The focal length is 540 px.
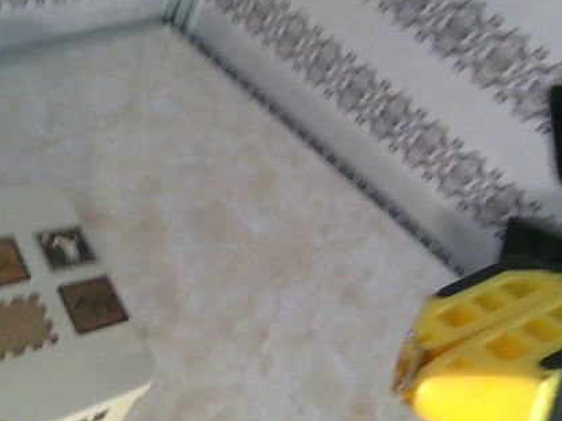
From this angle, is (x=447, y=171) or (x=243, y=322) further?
(x=447, y=171)

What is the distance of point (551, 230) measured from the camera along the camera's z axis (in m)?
0.21

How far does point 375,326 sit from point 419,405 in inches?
16.49

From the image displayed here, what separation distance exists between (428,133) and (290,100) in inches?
8.17

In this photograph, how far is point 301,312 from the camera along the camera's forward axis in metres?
0.54

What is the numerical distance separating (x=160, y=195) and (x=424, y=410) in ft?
1.43

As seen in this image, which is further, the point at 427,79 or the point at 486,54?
the point at 427,79

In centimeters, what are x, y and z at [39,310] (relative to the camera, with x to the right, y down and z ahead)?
(-15.3, 6.3, 32.0)

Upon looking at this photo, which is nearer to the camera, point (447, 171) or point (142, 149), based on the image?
point (142, 149)

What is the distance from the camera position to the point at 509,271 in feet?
0.64

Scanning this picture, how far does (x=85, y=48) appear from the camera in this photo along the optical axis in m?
0.67

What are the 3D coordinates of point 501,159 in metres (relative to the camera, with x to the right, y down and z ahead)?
(0.266, -0.061, 0.689)

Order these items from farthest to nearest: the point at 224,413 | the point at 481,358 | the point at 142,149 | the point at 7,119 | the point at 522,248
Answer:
the point at 142,149 → the point at 7,119 → the point at 224,413 → the point at 522,248 → the point at 481,358

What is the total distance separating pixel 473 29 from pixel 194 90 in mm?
342

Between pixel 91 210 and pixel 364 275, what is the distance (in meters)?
0.31

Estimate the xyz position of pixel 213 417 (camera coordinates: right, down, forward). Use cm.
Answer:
(-5.5, 16.9, 41.9)

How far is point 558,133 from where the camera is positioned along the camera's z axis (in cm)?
19.3

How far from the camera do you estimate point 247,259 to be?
553mm

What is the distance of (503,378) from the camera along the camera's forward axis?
0.15 meters

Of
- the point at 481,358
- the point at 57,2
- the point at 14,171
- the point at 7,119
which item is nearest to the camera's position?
the point at 481,358

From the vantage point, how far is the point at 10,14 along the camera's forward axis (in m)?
0.60

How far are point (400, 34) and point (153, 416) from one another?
1.774 ft

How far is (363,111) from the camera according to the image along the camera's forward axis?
761 mm
